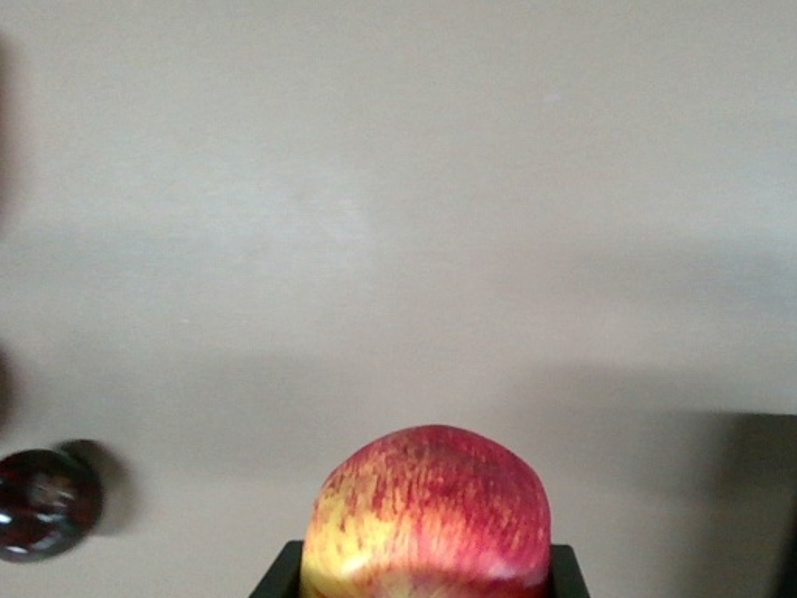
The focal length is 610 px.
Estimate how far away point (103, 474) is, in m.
0.355
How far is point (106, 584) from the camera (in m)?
0.369
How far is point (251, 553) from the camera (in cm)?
36.0
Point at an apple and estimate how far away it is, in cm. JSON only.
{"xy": [424, 575], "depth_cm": 13.1}
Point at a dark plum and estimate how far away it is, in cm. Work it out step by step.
Location: (35, 505)
Edges: (36, 450), (36, 561)
Size in the image = 561 − 450 = 111 px
Real size ≈ 5.9 cm
Distance = focal length × real size ÷ size in the image = 610 × 5.9 ÷ 111 = 32.4 cm
